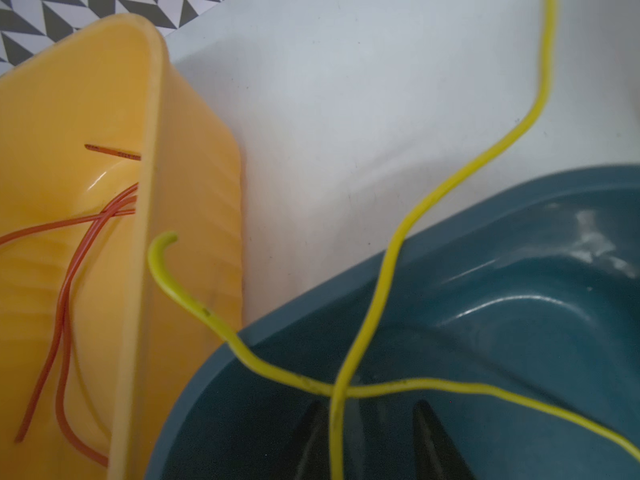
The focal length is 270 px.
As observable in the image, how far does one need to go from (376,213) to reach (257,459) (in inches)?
4.55

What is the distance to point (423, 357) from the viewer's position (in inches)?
4.45

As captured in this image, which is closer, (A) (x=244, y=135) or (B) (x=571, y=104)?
(B) (x=571, y=104)

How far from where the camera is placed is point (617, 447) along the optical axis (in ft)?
0.255

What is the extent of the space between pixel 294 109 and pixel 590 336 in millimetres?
196

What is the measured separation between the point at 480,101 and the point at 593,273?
0.329ft

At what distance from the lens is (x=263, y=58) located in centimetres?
22.0

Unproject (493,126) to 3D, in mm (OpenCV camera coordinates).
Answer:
(92, -56, 133)

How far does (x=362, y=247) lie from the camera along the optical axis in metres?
0.142

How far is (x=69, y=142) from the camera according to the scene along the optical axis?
0.734 feet

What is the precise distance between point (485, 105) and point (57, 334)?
0.971 ft

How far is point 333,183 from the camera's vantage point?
162mm

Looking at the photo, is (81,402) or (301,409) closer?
(301,409)

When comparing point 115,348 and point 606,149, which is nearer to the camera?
point 606,149

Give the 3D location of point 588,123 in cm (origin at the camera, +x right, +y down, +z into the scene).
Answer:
(13.2, -5.5, 11.7)

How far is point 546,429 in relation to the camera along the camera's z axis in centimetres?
8.8

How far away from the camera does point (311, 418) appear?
0.080m

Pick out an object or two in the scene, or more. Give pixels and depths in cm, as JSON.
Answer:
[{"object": "blue tray", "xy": [573, 333], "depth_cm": 9.2}]
